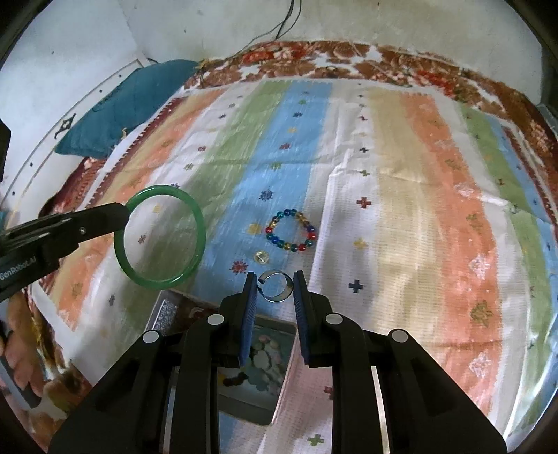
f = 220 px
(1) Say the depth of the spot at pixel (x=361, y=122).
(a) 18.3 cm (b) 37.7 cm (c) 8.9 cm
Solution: b
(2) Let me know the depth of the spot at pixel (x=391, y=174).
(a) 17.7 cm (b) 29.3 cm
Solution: b
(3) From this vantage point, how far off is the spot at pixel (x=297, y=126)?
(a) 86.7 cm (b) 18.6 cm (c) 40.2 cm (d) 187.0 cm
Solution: c
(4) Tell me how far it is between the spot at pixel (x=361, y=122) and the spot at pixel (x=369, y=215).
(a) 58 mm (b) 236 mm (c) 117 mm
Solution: b
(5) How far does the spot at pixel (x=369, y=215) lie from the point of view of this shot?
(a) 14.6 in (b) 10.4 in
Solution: b
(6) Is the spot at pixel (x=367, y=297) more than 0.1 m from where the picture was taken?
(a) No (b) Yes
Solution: b
